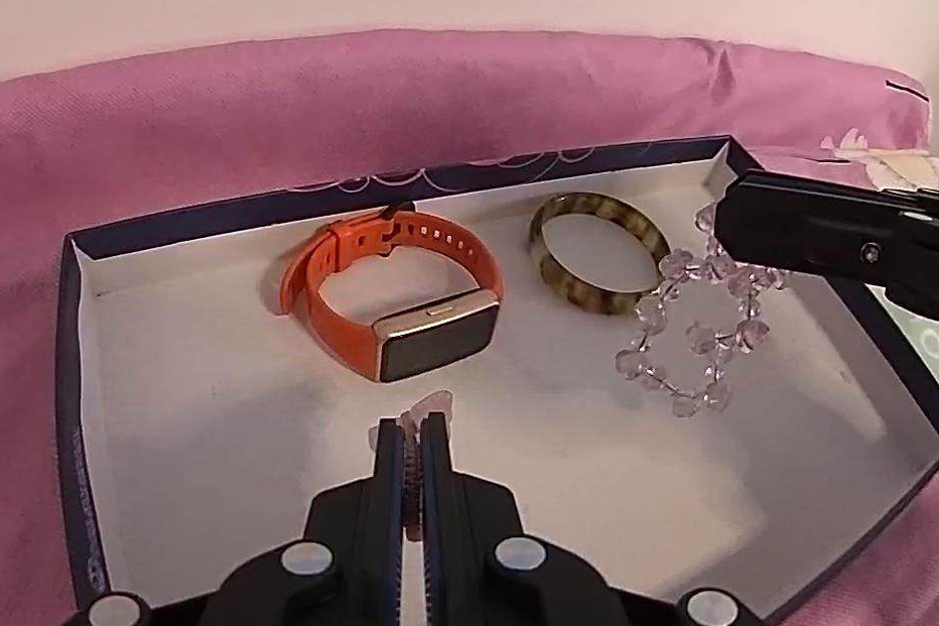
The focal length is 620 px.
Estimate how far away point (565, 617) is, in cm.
6.6
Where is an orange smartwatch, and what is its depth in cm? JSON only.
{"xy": [425, 338], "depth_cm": 18.6}
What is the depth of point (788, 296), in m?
0.25
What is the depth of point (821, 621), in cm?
14.8
